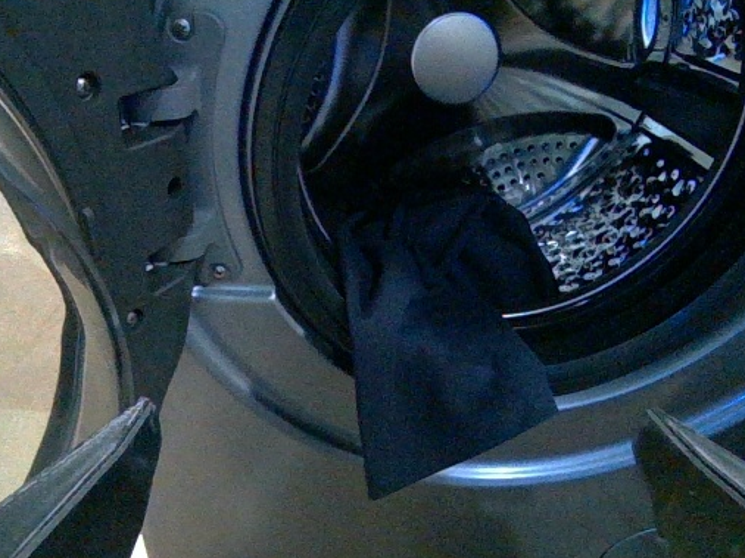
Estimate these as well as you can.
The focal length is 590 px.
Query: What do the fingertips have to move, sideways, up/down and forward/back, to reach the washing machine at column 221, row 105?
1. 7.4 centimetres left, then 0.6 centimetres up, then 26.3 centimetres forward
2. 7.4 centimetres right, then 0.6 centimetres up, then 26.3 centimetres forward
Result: 1
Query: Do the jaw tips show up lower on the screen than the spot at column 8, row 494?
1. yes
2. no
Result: 2
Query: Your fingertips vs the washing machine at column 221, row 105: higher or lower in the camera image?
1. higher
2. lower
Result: 2
